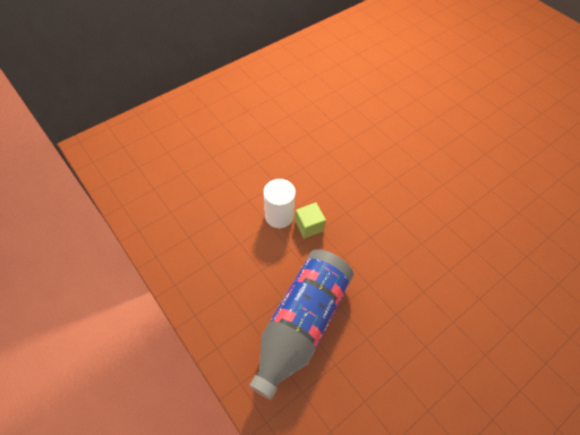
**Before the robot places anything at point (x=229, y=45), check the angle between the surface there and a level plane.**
approx. 90°

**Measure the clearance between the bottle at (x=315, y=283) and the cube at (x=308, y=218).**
approx. 4.2 centimeters

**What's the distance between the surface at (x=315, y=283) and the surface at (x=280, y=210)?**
approx. 12.5 centimeters

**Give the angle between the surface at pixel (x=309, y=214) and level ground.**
approx. 0°

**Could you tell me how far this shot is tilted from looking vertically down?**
approx. 31°

